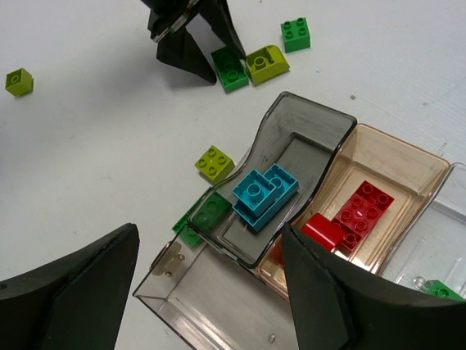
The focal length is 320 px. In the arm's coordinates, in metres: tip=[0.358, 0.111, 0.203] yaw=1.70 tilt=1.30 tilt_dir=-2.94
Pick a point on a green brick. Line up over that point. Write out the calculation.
Green brick: pixel (233, 76)
Where the gripper would land: (252, 276)
Error right in the image ~ -0.023 m
Error up in the image ~ 0.256 m
Image right, in the arm's axes = (cos(yaw), sin(yaw)) = (cos(1.70), sin(1.70)) = (-0.129, 0.992)
Image up, in the arm's axes = (-sin(yaw), cos(yaw)) = (-0.992, -0.129)
Move = error right * image right + error up * image up = -0.023 * (-0.129, 0.992) + 0.256 * (-0.992, -0.129) = (-0.251, -0.056) m
Target = tip + move = (0.358, 0.111) + (-0.251, -0.056) = (0.107, 0.055) m
Distance to move = sqrt((-0.251)**2 + (-0.056)**2) = 0.257 m
Lined up already (within 0.02 m)? 0.257 >= 0.02, so no
